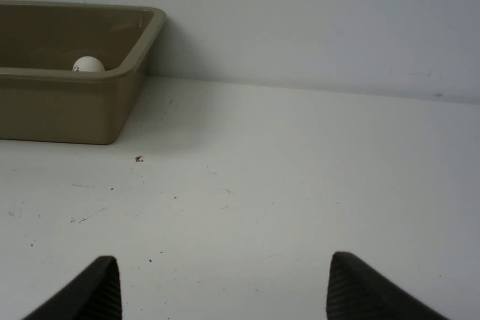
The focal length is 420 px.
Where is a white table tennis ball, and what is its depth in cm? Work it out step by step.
Position in the image: (89, 64)
Edges: (74, 63), (101, 63)
Span in the image = 101 - 74 = 27 px
Actual span ≈ 3.4 cm
Depth = focal length × actual span / span in the image = 420 × 3.4 / 27 = 52.9 cm
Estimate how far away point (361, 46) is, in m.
0.53
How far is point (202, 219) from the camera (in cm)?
35.5
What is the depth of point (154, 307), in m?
0.28
